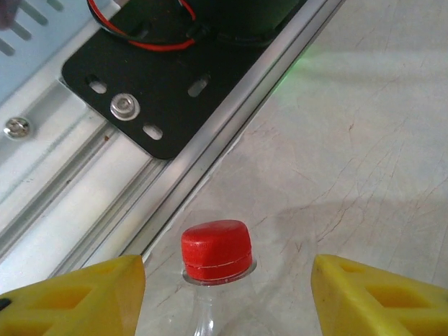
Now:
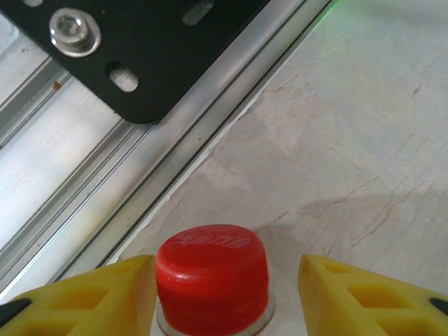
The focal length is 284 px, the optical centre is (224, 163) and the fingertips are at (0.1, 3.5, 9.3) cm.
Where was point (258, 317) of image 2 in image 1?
[245, 269]
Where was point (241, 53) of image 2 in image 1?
[226, 111]
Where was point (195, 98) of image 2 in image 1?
[198, 141]
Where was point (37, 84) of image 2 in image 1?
[95, 138]
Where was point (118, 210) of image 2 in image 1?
[148, 220]
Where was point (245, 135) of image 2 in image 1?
[233, 164]
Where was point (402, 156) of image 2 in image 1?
[347, 173]
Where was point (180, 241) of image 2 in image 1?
[194, 227]
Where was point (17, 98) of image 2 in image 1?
[85, 148]
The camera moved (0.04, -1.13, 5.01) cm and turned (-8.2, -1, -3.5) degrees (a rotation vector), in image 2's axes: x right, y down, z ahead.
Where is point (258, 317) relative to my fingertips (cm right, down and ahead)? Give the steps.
In image 1: (245, 269)
Lens distortion: small
Corrected for the turn = (245, 269) rotated by (8.2, 1, 3.5) degrees = (244, 226)
Parallax in y = 226 - 317 = -91 px
Pixels from centre = 226 - 163 = 63 px
Depth = (focal length * move down - pixels from centre * move ahead) / parallax = (284 * (-1.13) - 63 * 5.01) / (-91) = (-320.92 - 315.63) / (-91) = -636.55 / (-91) = 7.0 cm
Right of the camera = (x - centre x) * depth / focal length = (258 - 224) * 7.0 / 284 = 0.8 cm
Down from the camera = (y - centre y) * depth / focal length = (317 - 163) * 7.0 / 284 = 3.8 cm
Offset = (right, down, depth) - fingertips = (0.8, 3.8, 7.0) - (0.1, 3.5, 9.3) = (0.7, 0.3, -2.3) cm
Between the fingers? yes
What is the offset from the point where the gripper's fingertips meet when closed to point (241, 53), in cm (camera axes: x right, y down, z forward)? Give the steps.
In image 1: (226, 111)
Lens distortion: small
Corrected for the turn = (226, 111) rotated by (8.2, 1, 3.5) degrees = (236, 68)
Parallax in y = 68 - 53 = 15 px
Pixels from centre = 68 - 163 = -95 px
Depth = (focal length * move down - pixels from centre * move ahead) / parallax = (284 * (-1.13) - (-95) * 5.01) / 15 = (-320.92 - (-475.95)) / 15 = 155.03 / 15 = 10.3 cm
Right of the camera = (x - centre x) * depth / focal length = (241 - 224) * 10.3 / 284 = 0.6 cm
Down from the camera = (y - centre y) * depth / focal length = (53 - 163) * 10.3 / 284 = -4.0 cm
Offset = (right, down, depth) - fingertips = (0.6, -4.0, 10.3) - (0.1, 3.5, 9.3) = (0.5, -7.5, 1.0) cm
Between the fingers? no
